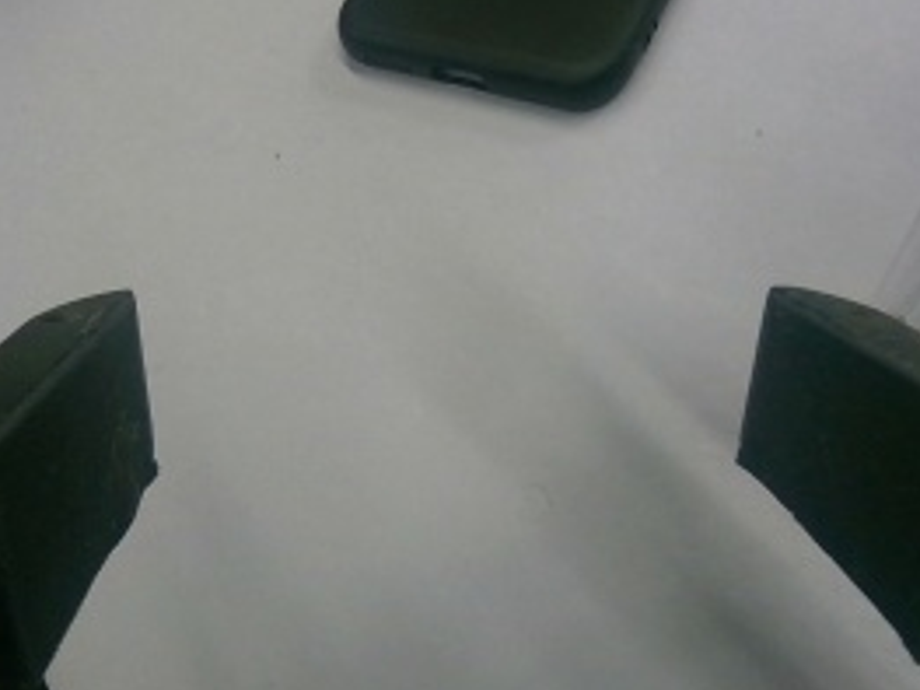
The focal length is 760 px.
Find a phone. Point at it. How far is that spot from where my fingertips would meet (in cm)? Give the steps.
Where the fingertips would meet: pixel (454, 390), depth ~ 11.2 cm
Phone: pixel (512, 12), depth ~ 17.7 cm
Ahead = object depth - fingertip depth = 17.7 - 11.2 = 6.5 cm
Right of the fingertips ~ 1.9 cm
Down from the fingertips ~ -8.5 cm
Total distance = sqrt(ahead**2 + right**2 + down**2) = sqrt(6.5**2 + 1.9**2 + (-8.5)**2) = 10.9 cm
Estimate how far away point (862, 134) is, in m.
0.150
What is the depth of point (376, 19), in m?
0.190
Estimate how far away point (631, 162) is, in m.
0.163
